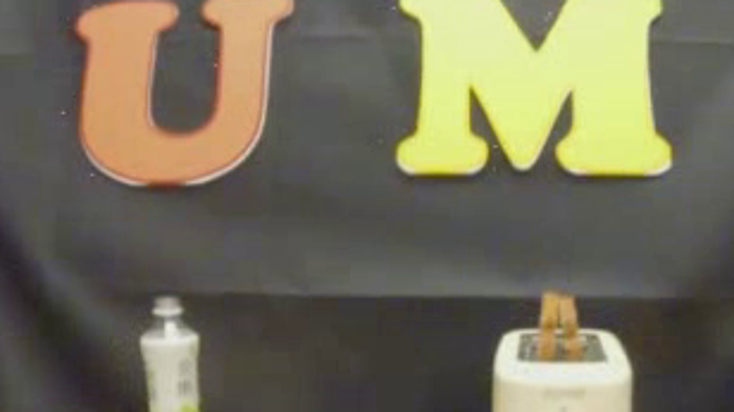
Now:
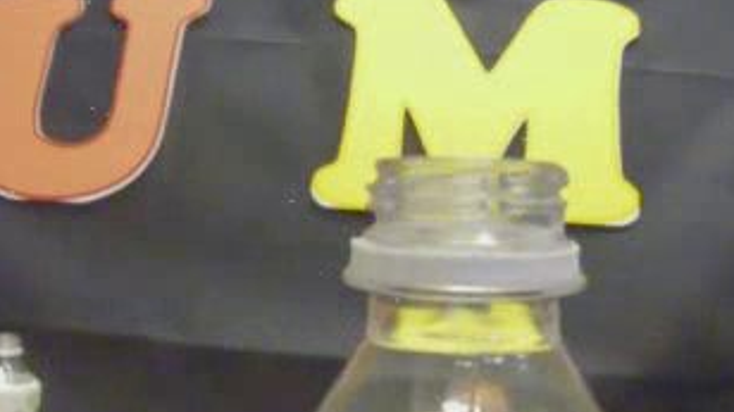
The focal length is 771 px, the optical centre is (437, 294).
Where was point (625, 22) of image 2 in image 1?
[649, 2]
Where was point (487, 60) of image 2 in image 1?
[534, 42]
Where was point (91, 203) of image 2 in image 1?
[207, 183]
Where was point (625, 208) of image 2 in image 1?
[660, 159]
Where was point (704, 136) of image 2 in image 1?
[721, 95]
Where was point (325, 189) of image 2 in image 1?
[409, 158]
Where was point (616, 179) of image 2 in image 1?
[650, 136]
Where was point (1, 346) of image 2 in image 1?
[162, 307]
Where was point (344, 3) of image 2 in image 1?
out of view
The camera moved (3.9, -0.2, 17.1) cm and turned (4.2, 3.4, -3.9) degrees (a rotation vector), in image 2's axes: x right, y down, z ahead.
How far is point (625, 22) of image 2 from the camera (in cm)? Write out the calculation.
Same point in image 1: (649, 2)
Lens distortion: too large to triangulate
Estimated depth ≈ 80.3 cm
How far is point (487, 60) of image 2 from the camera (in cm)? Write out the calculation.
Same point in image 1: (534, 42)
Lens distortion: too large to triangulate
Estimated depth ≈ 80.8 cm
